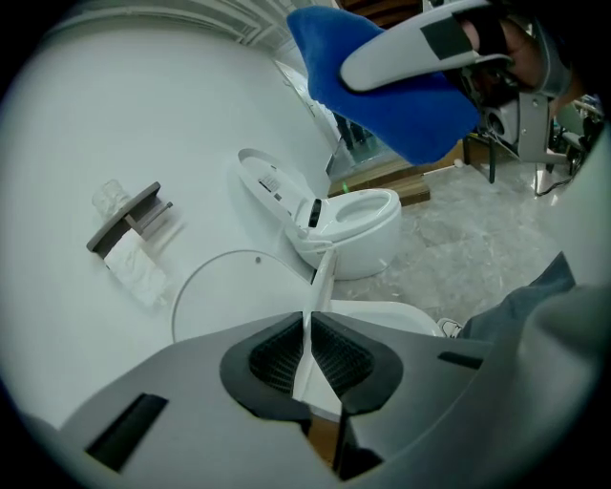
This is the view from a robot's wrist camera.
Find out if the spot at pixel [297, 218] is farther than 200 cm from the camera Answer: No.
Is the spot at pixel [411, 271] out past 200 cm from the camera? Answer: No.
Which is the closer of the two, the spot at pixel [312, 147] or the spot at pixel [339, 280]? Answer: The spot at pixel [339, 280].
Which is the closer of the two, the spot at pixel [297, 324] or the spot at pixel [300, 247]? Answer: The spot at pixel [297, 324].
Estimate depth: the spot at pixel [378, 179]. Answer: Approx. 139.1 cm.
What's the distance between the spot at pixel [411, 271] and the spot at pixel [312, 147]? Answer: Approx. 183.6 cm.
